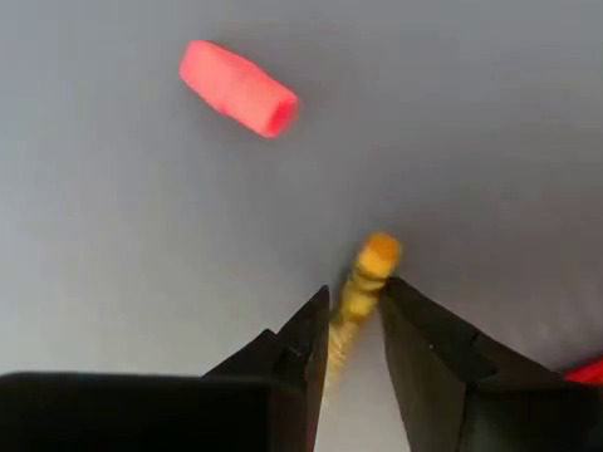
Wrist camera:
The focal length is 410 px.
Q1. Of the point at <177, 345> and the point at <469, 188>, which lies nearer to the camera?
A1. the point at <469, 188>

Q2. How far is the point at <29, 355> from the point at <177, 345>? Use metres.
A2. about 0.052 meters

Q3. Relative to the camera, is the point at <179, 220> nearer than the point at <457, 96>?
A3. no

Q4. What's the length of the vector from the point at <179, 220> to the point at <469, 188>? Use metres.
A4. about 0.074 meters

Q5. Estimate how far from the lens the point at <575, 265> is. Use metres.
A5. about 0.100 meters

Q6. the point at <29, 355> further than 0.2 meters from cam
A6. no

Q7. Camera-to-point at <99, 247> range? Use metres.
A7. about 0.116 meters

